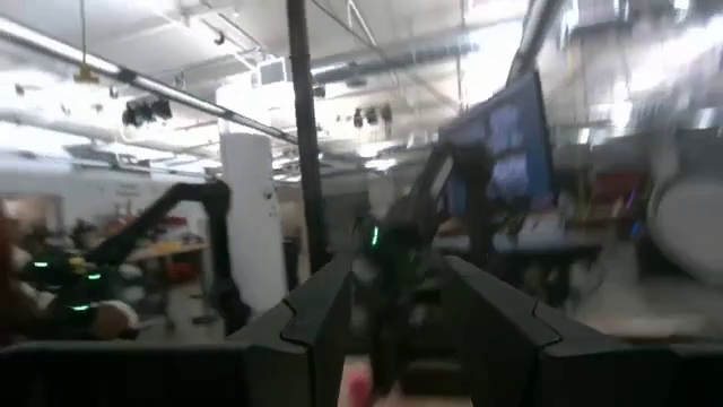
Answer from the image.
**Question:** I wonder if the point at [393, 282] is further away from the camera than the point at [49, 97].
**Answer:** No.

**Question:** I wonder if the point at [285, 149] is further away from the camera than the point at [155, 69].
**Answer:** Yes.

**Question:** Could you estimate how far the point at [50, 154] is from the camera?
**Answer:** 13.1ft.

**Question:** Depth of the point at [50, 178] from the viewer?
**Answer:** 13.0ft.

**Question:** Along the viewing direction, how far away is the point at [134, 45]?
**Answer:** 11.4ft.

